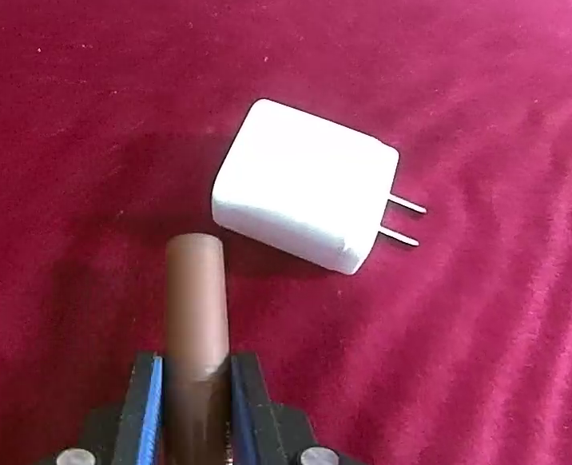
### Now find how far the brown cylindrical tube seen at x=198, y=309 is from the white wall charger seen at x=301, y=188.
5.1 cm

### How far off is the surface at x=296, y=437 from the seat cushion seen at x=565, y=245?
15.3 cm

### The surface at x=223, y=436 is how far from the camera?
10.5 cm

